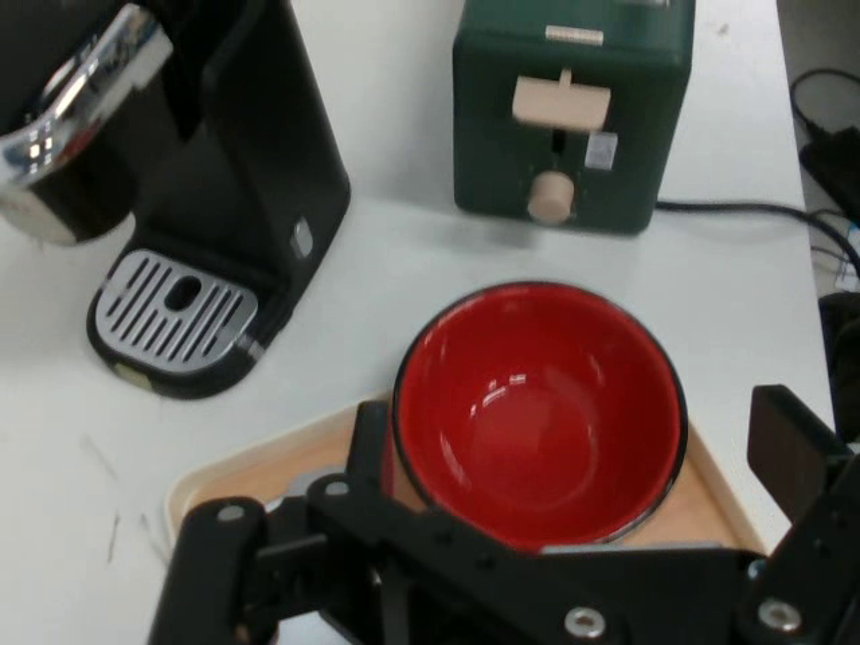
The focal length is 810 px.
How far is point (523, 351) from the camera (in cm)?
48.5
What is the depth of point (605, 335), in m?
0.459
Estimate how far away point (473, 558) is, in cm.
10.9
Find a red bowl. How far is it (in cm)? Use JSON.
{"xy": [539, 413], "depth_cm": 48.2}
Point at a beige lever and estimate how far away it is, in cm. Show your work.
Position in the image: (544, 104)
Opposite edges: (515, 93), (607, 106)
Size in the image = sqrt((607 - 515)**2 + (106 - 93)**2) = 93 px
Real size ~ 4.8 cm
Depth = focal length * real size / size in the image = 810 * 4.8 / 93 = 41.8 cm
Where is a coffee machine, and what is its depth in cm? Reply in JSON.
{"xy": [175, 113], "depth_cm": 38.5}
